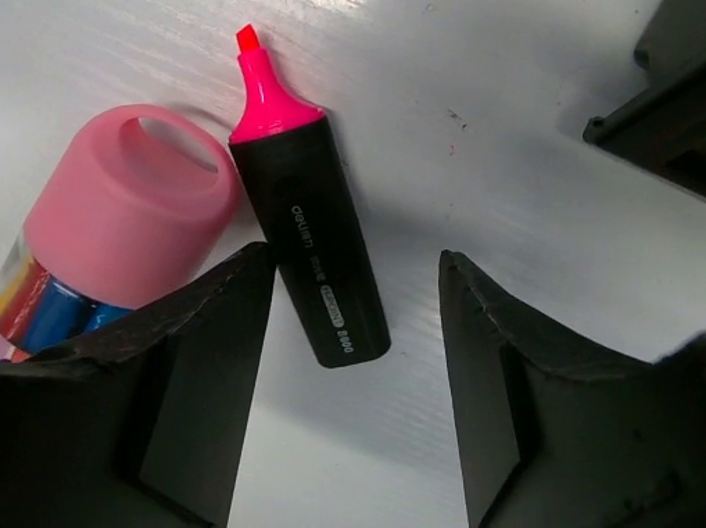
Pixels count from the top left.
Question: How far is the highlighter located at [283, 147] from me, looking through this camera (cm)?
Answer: 13.7 cm

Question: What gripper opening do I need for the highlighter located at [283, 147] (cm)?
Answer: 2.6 cm

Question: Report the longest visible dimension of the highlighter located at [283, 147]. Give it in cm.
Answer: 9.8 cm

